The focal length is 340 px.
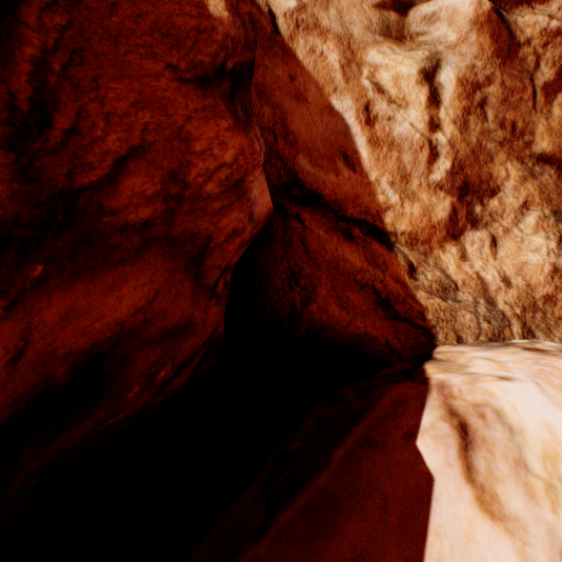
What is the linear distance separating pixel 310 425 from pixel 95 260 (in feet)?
11.7

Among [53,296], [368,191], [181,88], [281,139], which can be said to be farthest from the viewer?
[368,191]

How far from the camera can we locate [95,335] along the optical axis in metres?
2.94

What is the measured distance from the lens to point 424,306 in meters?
7.01

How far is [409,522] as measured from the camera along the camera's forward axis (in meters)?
3.72

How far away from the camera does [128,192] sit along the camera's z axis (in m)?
2.74

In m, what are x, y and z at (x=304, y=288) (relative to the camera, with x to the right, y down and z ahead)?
(0.42, 0.13, 6.20)

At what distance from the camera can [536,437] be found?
14.4 feet

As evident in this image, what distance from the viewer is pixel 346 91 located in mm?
6561

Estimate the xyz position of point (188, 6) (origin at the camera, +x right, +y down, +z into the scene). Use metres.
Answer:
(-0.96, -2.84, 3.27)

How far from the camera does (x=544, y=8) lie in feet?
22.6

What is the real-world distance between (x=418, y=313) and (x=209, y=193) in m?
5.24

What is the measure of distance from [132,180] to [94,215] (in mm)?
429

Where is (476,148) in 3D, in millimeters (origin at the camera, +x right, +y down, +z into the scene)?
(4030, -2759, 7075)

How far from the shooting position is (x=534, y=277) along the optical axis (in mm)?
7506

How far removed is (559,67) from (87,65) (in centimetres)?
926

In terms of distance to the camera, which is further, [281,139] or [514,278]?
[514,278]

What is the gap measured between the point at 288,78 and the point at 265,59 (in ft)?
1.81

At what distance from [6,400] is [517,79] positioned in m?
9.88

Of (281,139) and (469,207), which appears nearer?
(281,139)

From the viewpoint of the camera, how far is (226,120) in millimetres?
3478

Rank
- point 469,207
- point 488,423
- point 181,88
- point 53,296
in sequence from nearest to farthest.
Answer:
point 53,296 < point 181,88 < point 488,423 < point 469,207

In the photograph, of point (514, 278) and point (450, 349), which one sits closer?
point (450, 349)
